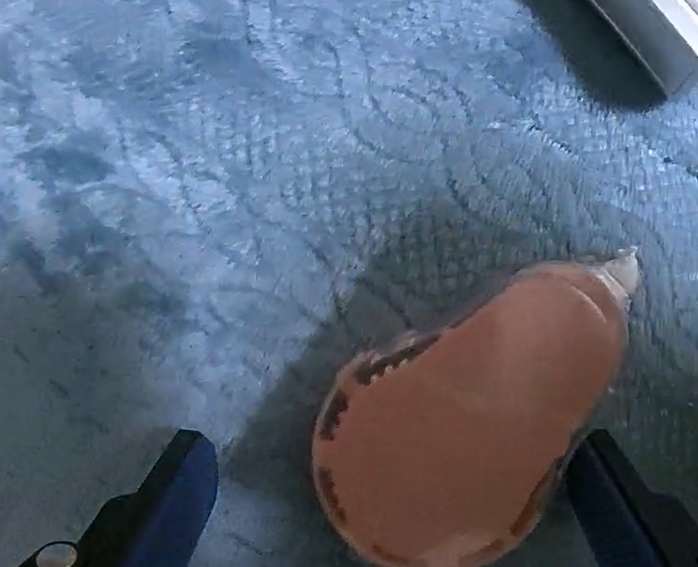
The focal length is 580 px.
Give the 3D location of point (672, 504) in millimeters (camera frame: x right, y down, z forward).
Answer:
(54, 37, 81)

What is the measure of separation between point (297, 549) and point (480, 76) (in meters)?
0.113

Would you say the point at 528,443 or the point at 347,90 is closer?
the point at 528,443

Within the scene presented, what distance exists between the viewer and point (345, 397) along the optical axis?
0.104m

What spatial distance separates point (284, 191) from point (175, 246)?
1.07 inches

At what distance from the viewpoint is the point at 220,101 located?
0.420 ft

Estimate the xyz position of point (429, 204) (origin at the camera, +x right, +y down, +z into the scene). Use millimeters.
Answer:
(17, -17, 122)

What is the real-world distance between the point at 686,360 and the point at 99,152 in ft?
0.479

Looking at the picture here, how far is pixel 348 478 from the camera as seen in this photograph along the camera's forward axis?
0.102 metres

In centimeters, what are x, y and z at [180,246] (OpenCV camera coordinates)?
(-3.8, -0.8, 12.5)

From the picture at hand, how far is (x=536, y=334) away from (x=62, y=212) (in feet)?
0.365

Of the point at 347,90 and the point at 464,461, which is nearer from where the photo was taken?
the point at 464,461

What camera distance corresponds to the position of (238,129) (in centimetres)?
12.7

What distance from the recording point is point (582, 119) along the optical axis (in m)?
0.122

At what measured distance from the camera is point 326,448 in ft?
0.338

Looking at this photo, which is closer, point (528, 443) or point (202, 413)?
point (528, 443)

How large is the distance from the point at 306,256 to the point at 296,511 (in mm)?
55

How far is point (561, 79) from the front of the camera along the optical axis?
0.403 ft

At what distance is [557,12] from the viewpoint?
12.4 centimetres

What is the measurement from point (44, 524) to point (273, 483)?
6.3 cm

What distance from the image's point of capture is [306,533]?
0.117 meters
